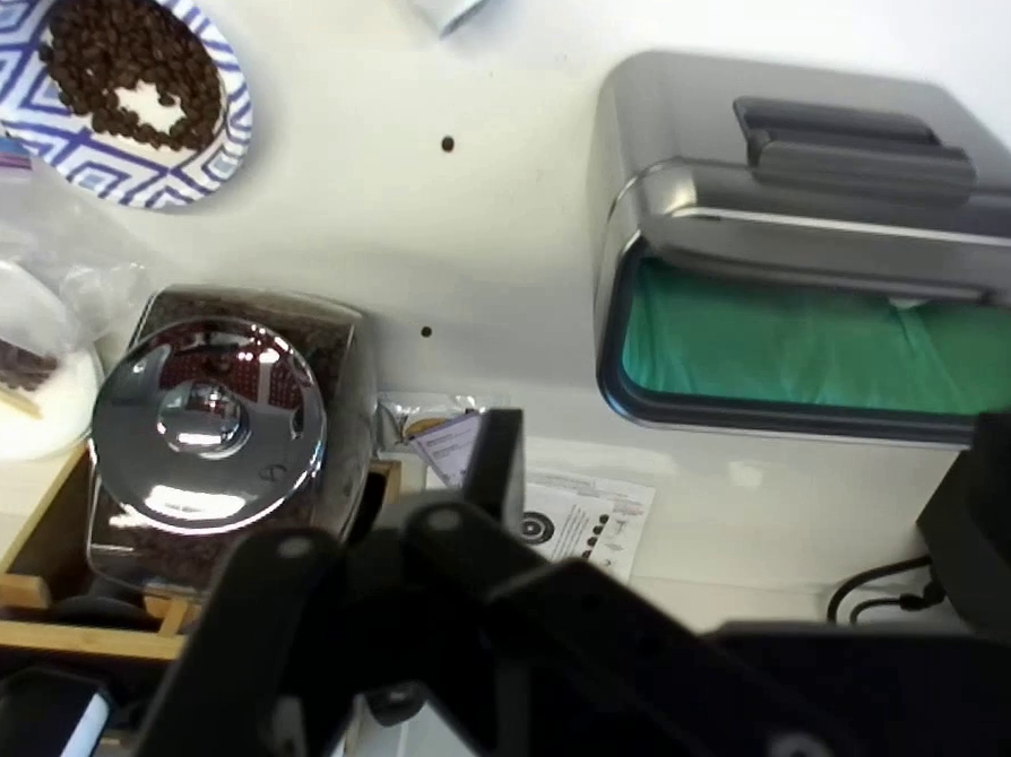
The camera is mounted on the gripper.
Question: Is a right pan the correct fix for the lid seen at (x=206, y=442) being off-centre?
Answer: no

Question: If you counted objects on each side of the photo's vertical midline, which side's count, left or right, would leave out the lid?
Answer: right

